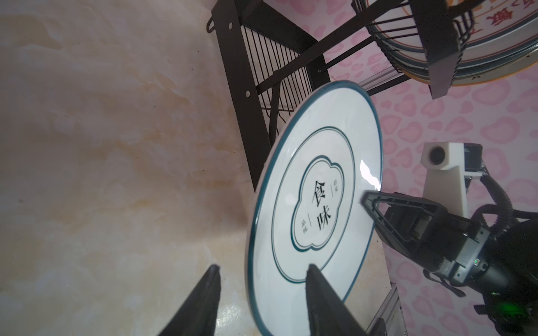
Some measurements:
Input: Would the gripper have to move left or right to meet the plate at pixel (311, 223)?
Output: Right
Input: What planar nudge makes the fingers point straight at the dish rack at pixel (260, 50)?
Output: Right by 0 in; up by 5 in
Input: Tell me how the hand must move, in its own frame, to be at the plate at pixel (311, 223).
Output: Right by 2 in; down by 1 in; forward by 2 in
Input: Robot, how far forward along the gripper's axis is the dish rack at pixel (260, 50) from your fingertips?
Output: 15 in
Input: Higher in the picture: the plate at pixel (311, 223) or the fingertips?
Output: The plate at pixel (311, 223)
